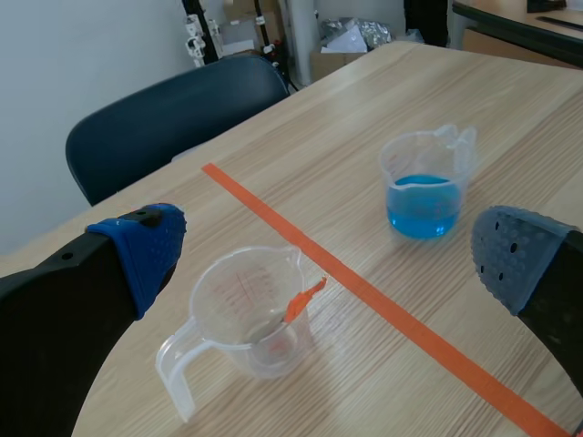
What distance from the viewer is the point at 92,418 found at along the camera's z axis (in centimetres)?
31.8

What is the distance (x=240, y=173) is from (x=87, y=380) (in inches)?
18.89

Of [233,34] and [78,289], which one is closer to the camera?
[78,289]

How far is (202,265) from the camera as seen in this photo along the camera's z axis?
1.390 ft

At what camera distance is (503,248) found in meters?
0.10

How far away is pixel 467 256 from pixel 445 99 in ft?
1.08

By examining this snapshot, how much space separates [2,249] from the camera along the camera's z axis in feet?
3.10

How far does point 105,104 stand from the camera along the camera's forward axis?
1.25 m

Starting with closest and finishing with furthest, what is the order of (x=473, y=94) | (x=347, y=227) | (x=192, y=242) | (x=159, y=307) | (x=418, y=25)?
(x=159, y=307)
(x=347, y=227)
(x=192, y=242)
(x=473, y=94)
(x=418, y=25)

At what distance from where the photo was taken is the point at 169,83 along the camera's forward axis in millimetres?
673

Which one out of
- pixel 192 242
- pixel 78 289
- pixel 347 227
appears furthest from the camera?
pixel 192 242

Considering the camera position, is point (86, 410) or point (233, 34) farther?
point (233, 34)

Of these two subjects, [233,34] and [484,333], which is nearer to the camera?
[484,333]

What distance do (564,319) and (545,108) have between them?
0.57 metres

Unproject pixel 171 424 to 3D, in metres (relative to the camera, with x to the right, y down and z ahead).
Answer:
(-0.104, 0.170, 0.301)

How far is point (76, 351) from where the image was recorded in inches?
2.92

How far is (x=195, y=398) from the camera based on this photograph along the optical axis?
1.029ft

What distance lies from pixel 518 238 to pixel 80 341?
105 millimetres

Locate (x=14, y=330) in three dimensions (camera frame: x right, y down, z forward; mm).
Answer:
(-47, 18, 60)

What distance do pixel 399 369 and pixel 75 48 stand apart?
1.34 m

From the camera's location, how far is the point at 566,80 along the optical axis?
56.0 cm

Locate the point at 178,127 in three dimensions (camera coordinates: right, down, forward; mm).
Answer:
(-224, -188, 686)

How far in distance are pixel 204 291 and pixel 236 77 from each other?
1.755 feet
